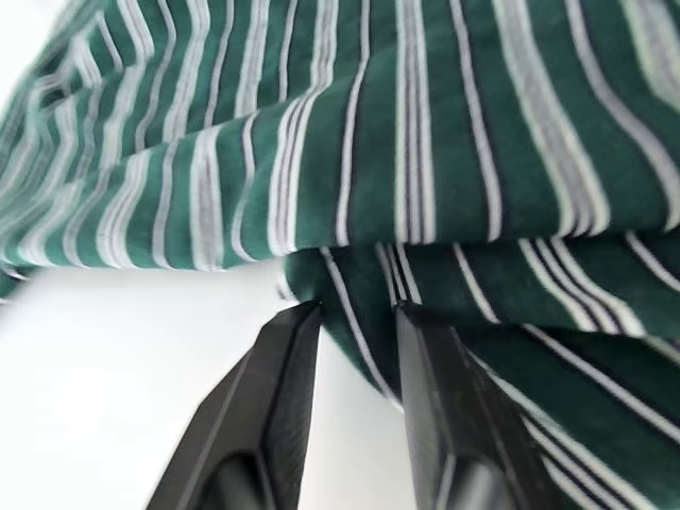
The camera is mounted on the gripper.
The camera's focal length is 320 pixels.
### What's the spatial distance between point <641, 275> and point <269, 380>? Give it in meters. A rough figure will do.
Approximately 0.10 meters

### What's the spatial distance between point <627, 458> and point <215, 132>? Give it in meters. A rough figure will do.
Approximately 0.18 meters

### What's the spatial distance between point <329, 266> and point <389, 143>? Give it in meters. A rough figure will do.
Approximately 0.04 meters

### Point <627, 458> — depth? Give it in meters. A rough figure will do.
Approximately 0.08 meters

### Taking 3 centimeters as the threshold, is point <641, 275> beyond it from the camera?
Yes

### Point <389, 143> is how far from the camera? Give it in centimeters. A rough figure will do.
Approximately 10 centimeters

